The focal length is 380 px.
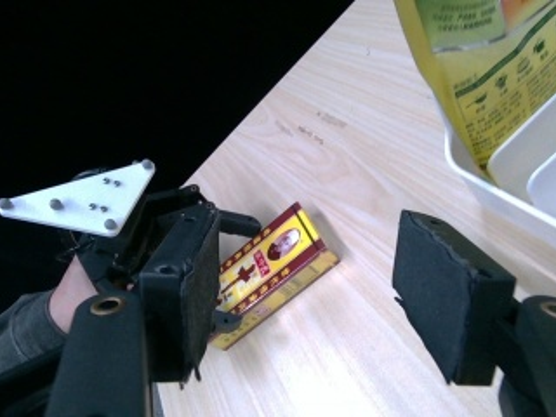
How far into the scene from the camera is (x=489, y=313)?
0.232 feet

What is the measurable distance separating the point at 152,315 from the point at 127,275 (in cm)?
22.2

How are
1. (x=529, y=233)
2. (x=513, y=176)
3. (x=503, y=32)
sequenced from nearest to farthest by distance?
1. (x=503, y=32)
2. (x=513, y=176)
3. (x=529, y=233)

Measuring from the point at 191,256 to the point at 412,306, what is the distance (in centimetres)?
5.5

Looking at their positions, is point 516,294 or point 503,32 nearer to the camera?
point 503,32

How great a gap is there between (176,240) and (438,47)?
126 millimetres

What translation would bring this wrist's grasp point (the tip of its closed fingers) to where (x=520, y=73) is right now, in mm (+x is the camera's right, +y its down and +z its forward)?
(99, -65, 53)

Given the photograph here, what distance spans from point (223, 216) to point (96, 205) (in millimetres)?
103

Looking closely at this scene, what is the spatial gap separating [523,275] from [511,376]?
0.168 metres

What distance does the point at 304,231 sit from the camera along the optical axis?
0.955 feet

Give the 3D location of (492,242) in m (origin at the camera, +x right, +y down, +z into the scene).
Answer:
(0.128, 0.020, 0.227)

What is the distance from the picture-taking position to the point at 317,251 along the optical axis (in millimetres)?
276

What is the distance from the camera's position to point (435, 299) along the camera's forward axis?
0.271ft

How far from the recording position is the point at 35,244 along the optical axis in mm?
1035

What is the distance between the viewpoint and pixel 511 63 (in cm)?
16.1

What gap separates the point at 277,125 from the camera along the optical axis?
1.438 feet

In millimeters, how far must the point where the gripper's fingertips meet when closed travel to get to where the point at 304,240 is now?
175

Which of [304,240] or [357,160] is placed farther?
[357,160]

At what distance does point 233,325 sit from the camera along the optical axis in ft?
0.893

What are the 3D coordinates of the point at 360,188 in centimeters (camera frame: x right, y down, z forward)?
(6.8, -1.6, 31.2)

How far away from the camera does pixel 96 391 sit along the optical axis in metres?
0.049

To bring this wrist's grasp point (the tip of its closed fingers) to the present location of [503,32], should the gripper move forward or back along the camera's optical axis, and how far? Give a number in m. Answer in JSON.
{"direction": "forward", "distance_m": 0.041}

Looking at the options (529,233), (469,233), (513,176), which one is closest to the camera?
(513,176)

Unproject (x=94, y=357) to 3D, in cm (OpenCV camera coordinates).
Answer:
(-2.7, 2.2, 5.5)

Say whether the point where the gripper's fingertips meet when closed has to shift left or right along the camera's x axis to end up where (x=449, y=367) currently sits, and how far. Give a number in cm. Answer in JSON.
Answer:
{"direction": "right", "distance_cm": 2.8}

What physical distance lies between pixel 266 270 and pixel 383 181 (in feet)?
0.379
